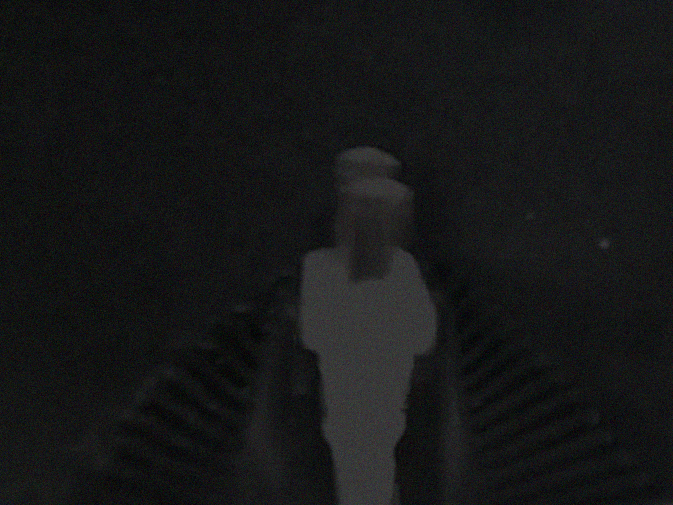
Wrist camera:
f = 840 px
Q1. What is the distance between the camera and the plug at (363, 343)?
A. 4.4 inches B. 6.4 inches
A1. A. 4.4 inches

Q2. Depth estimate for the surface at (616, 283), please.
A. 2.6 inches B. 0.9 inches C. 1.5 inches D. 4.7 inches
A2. D. 4.7 inches

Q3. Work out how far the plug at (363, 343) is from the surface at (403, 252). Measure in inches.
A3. 0.5 inches

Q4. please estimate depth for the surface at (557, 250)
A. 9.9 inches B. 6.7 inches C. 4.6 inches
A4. C. 4.6 inches

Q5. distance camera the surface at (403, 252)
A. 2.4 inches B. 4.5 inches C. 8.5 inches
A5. B. 4.5 inches

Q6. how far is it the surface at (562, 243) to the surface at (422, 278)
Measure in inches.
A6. 0.8 inches

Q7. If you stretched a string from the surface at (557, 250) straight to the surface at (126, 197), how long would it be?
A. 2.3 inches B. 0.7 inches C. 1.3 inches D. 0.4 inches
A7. A. 2.3 inches

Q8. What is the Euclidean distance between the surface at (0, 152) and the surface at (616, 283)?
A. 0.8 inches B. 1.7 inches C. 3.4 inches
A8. C. 3.4 inches

